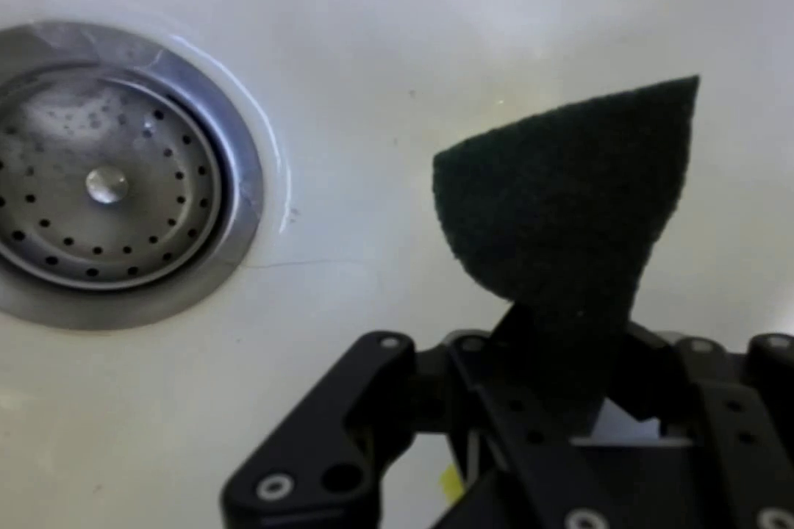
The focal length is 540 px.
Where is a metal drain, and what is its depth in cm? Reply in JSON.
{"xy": [106, 183], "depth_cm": 20.6}
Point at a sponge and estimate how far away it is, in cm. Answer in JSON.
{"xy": [570, 183], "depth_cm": 11.0}
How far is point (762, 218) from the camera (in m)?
0.377
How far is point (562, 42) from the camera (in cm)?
26.7
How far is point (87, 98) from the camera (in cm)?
20.0
